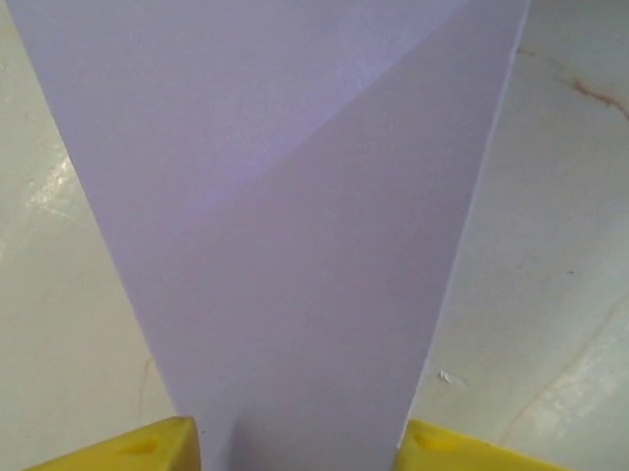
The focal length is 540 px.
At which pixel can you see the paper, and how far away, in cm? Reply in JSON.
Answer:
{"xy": [276, 190], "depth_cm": 11.2}

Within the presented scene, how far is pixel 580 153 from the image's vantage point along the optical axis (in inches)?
4.15

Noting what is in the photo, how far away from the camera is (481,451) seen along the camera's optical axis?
0.253ft

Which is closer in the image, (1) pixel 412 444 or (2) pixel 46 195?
(1) pixel 412 444

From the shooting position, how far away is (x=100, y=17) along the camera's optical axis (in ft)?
0.383

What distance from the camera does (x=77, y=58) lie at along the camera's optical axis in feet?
0.387

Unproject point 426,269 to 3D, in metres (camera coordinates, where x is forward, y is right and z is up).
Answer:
(0.107, 0.022, -0.007)

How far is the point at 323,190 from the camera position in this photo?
110 mm

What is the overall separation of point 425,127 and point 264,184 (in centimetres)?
3.4

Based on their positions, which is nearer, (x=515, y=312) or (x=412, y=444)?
(x=412, y=444)

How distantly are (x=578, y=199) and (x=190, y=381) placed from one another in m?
0.086

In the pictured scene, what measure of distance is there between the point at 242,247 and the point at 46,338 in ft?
0.172

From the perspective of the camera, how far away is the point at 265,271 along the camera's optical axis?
4.40 inches

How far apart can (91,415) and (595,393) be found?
0.106 meters

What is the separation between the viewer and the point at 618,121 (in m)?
0.105

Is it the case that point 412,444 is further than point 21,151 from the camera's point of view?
No

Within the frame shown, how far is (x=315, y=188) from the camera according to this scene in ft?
0.363

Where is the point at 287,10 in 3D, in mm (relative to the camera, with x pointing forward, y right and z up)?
(111, -6, 46)
